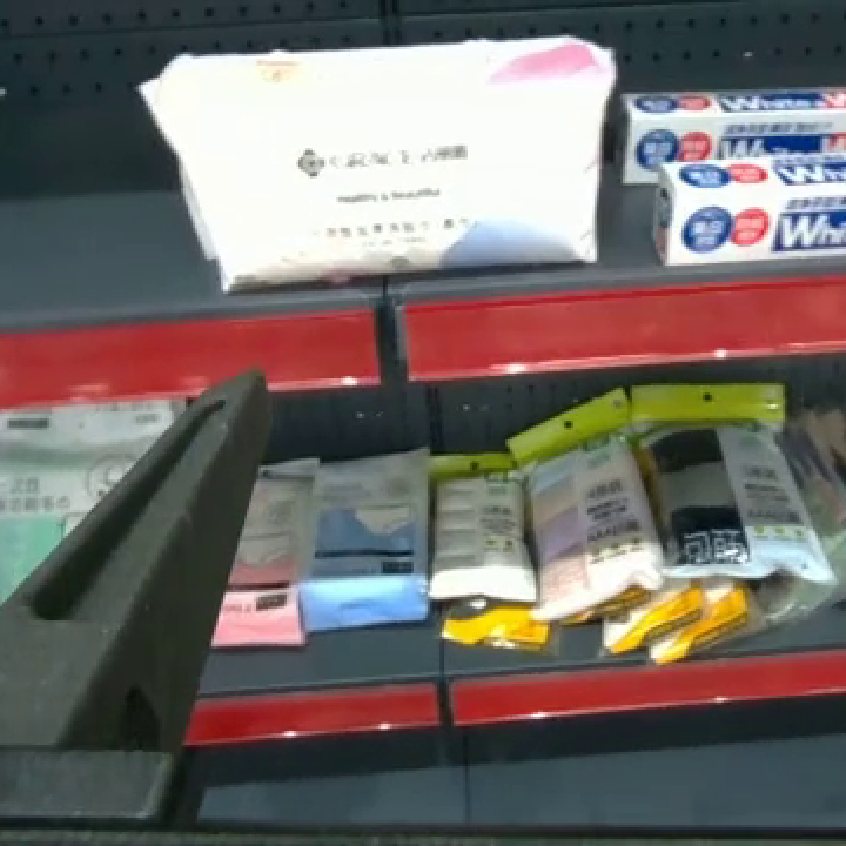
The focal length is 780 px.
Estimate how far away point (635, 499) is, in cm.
75.2
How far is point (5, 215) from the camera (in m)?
0.495
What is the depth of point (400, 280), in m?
0.417
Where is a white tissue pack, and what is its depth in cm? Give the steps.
Position in the image: (384, 160)
Opposite edges: (178, 174), (599, 153)
Size in the image = √((599 − 178)² + (174 − 153)²) = 422 px
True size ≈ 20.1 cm
Depth = focal length × true size ÷ size in the image = 780 × 20.1 ÷ 422 = 37.2 cm
